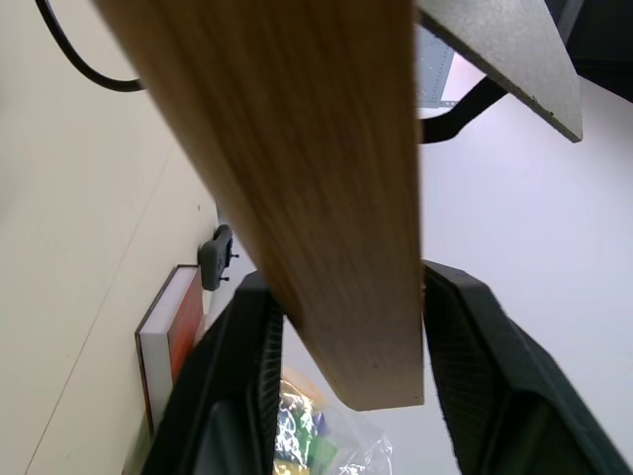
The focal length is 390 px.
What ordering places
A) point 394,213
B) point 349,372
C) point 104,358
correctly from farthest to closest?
point 104,358 → point 349,372 → point 394,213

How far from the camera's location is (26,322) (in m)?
0.207

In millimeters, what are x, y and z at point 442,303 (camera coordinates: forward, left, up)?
(77, -26, -13)

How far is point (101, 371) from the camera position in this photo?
303 mm

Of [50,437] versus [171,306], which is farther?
[171,306]

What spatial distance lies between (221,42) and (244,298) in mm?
49

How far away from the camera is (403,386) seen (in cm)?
10.6

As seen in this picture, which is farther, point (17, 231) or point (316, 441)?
point (316, 441)

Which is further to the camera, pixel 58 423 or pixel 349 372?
pixel 58 423

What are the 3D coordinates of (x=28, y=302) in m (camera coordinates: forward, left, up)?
(0.208, 0.153, -0.035)

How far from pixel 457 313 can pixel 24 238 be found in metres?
0.223

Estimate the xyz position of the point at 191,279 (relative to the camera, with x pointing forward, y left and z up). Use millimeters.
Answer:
(477, 148, -51)

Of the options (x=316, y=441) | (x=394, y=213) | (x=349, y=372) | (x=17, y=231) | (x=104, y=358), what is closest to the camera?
(x=394, y=213)

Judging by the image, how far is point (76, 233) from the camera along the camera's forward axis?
0.851ft

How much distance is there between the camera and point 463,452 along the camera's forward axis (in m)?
0.070

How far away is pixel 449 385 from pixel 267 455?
35 millimetres

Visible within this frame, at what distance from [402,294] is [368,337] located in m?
0.016

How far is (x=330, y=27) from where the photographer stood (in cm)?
3.8

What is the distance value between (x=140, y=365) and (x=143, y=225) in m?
0.140

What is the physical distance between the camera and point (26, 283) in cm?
20.6

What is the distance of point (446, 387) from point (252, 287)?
0.043 meters

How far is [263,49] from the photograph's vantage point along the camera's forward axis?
3.9cm

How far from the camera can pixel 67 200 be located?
0.809 feet
